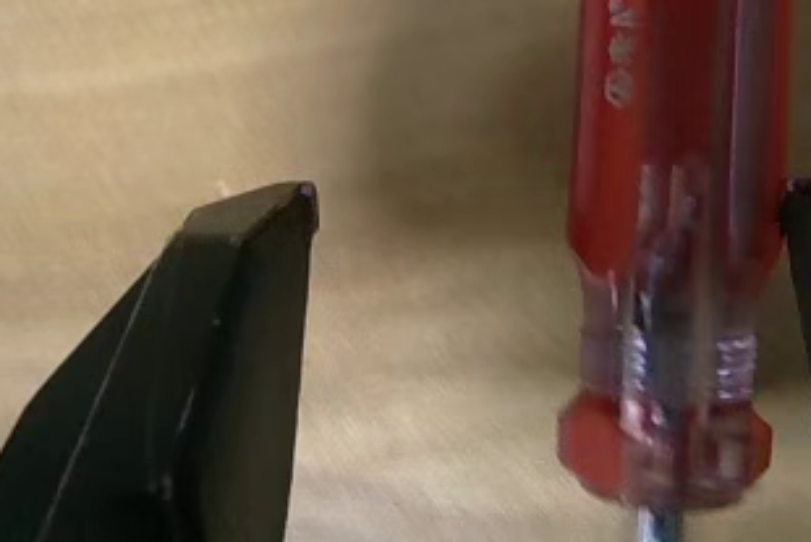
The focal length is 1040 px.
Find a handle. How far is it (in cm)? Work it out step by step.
Location: (686, 100)
Edges: (578, 85), (787, 95)
Apparent size = sqrt((787 - 578)^2 + (95 - 85)^2) = 209 px
Physical size: about 2.2 cm
Distance from the camera = focal length * physical size / apparent size = 1040 * 2.2 / 209 = 10.9 cm
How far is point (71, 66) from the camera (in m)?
0.14
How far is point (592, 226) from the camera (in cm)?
10.9
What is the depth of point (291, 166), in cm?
13.1
